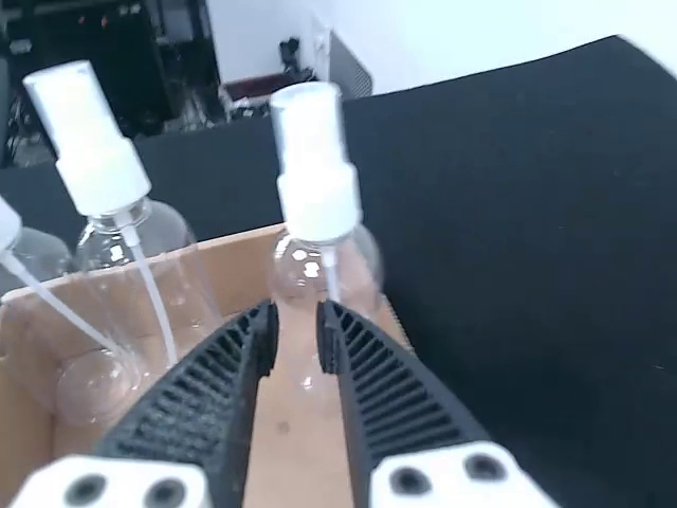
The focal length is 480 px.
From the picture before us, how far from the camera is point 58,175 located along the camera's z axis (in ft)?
1.102

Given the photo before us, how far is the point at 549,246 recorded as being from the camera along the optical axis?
0.284 m

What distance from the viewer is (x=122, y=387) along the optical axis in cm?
22.8

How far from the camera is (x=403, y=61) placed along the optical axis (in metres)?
0.871

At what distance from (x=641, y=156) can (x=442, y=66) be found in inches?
18.55

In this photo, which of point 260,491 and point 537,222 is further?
point 537,222

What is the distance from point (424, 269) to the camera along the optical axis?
0.275m

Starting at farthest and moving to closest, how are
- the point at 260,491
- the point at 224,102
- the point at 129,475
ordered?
1. the point at 224,102
2. the point at 260,491
3. the point at 129,475

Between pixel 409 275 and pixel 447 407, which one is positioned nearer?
pixel 447 407

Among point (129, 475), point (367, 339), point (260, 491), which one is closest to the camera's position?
point (129, 475)

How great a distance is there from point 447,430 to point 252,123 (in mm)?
320

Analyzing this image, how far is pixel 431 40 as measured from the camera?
76.3 centimetres

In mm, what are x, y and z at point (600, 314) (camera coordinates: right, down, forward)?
(139, 35, 251)

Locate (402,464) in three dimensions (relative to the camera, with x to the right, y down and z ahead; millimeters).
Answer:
(11, 34, 76)

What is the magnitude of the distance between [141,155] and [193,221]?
8.2 centimetres

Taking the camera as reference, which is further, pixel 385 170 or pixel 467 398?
pixel 385 170

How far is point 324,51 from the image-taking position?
4.111 feet

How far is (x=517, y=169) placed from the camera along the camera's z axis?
33.2 cm

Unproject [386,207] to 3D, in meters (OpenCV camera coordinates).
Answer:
(0.035, -0.026, 0.309)

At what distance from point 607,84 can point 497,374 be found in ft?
0.979

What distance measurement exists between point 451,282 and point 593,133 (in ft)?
0.610

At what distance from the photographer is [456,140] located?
355mm

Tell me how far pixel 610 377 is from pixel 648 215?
0.410 feet
